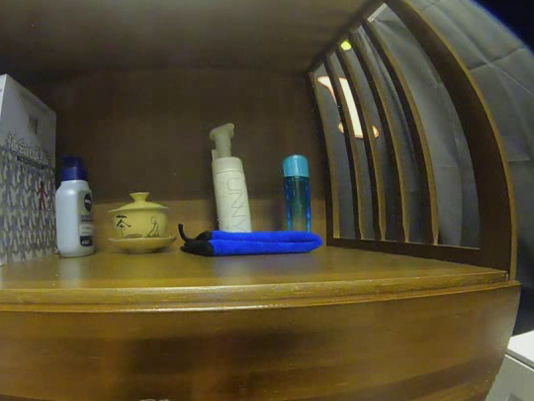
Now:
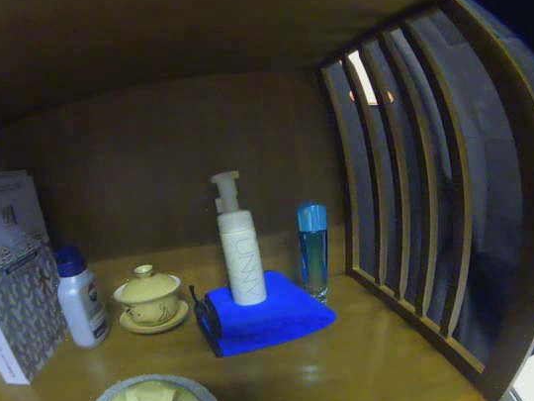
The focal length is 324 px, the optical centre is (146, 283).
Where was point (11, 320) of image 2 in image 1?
[7, 195]
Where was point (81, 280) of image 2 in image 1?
[80, 186]
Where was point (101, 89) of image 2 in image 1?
[131, 65]
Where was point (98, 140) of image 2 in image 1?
[118, 103]
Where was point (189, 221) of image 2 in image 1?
[183, 179]
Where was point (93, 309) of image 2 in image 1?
[85, 217]
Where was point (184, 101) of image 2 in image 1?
[195, 85]
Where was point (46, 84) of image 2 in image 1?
[94, 46]
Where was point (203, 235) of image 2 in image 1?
[194, 192]
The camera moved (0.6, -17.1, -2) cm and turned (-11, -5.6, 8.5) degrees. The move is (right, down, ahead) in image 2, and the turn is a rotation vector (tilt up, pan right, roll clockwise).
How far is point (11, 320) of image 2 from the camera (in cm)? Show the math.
Match in image 1: (7, 195)
Lens distortion: too large to triangulate
Depth ≈ 29.3 cm
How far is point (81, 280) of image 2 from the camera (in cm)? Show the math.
Match in image 1: (80, 186)
Lens distortion: too large to triangulate
Depth ≈ 33.1 cm
